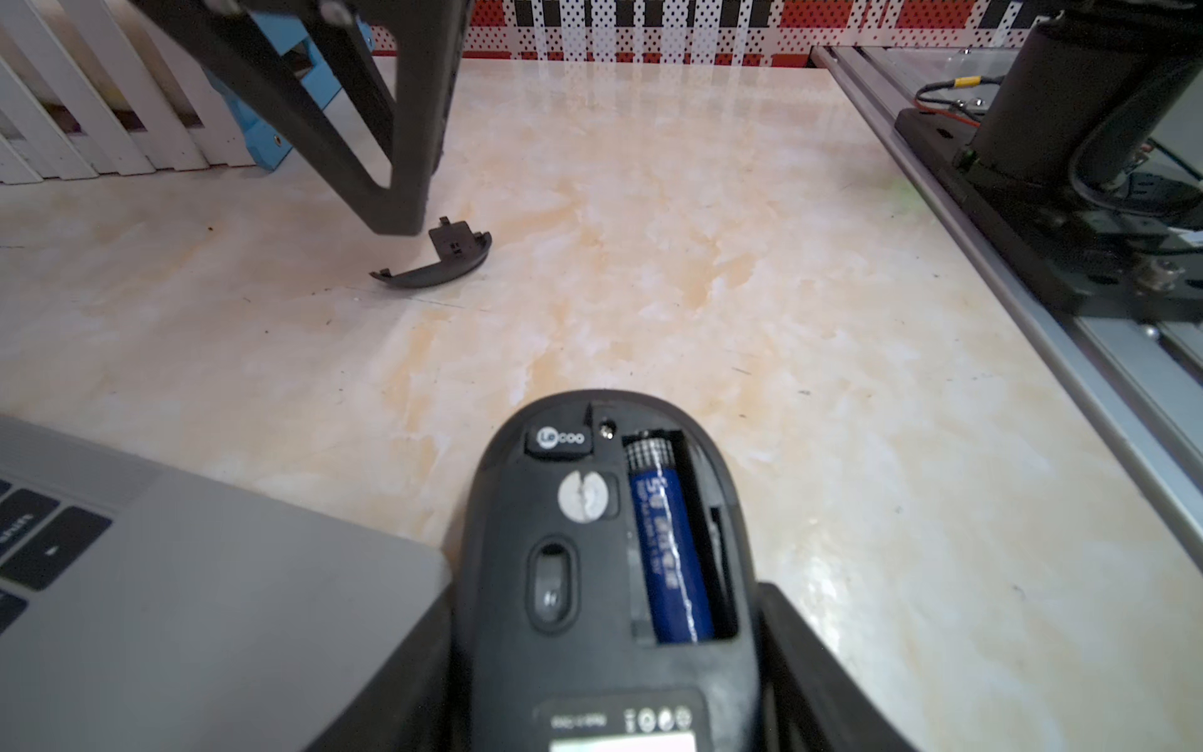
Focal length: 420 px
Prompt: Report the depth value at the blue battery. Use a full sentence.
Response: The distance between the camera and the blue battery comes out to 3.2 inches.

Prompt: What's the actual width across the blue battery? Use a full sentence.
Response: The width of the blue battery is 0.4 inches.

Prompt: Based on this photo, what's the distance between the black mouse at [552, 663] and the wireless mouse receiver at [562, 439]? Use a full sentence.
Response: A string stretched from the black mouse to the wireless mouse receiver would measure 1.5 inches.

